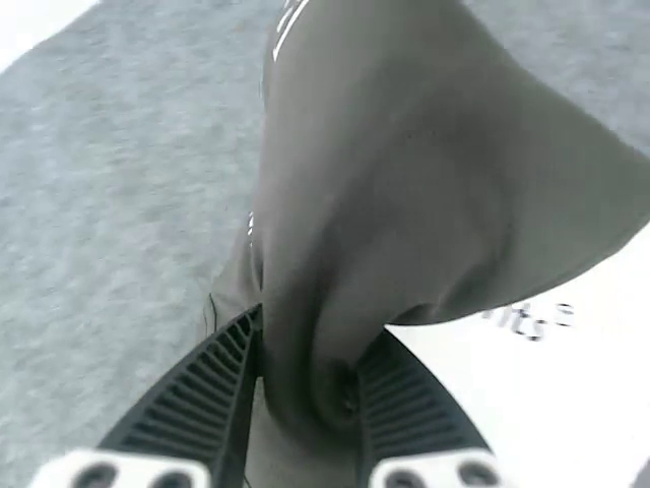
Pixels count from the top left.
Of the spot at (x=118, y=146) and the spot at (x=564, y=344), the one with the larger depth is the spot at (x=118, y=146).
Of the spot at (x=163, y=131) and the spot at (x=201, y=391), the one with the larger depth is the spot at (x=163, y=131).
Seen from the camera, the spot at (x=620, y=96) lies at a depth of 31.2 centimeters.
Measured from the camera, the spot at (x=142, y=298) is 32.2 centimeters away.
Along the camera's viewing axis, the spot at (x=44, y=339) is 32.5 centimeters out.
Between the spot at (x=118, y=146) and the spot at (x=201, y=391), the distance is 29.9 centimeters.
